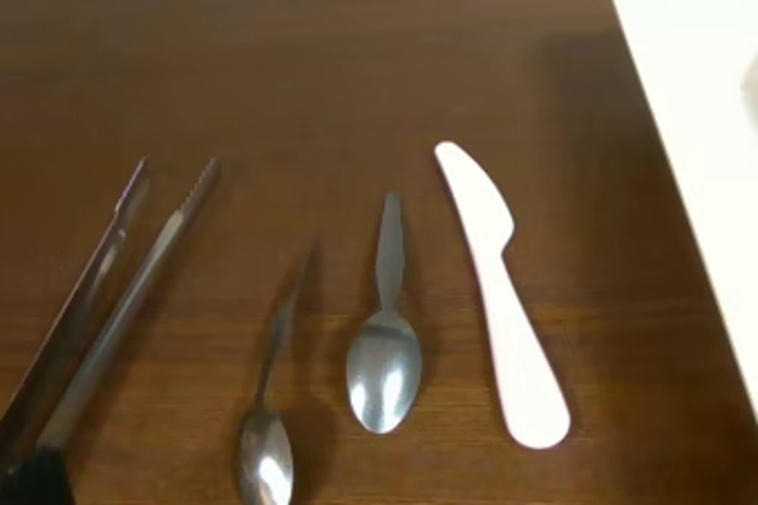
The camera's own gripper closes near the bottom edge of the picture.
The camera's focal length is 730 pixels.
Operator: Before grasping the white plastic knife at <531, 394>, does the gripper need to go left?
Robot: no
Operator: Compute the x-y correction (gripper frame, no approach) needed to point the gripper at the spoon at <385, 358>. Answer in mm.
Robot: In the gripper's frame, pointing the fingers straight at the spoon at <385, 358> calls for a shift of 13 mm to the left and 91 mm down.
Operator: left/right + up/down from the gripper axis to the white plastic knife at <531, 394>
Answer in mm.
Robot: The alignment correction needed for the white plastic knife at <531, 394> in gripper coordinates is 41 mm to the right and 99 mm down.
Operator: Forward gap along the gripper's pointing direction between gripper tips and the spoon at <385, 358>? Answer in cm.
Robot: I'd say 14.9 cm.
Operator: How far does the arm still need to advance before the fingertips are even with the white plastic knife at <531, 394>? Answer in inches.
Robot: The white plastic knife at <531, 394> is 5.5 in ahead.
